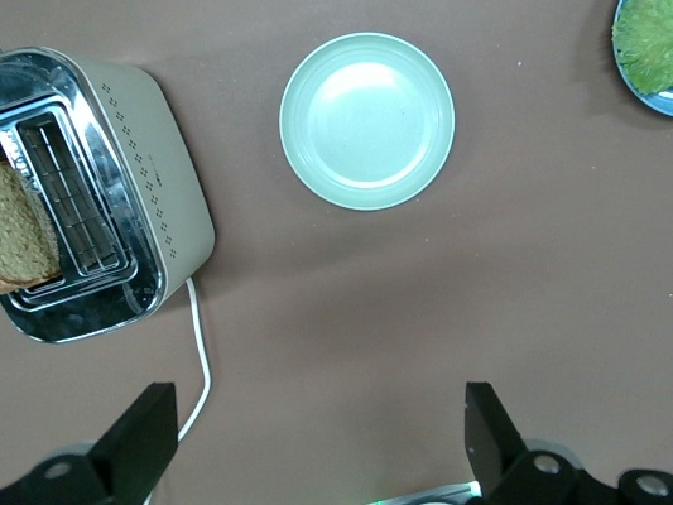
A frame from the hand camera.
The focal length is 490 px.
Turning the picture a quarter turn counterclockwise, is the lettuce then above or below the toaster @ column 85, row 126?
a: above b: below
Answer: a
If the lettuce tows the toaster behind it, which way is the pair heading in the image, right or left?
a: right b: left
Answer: a
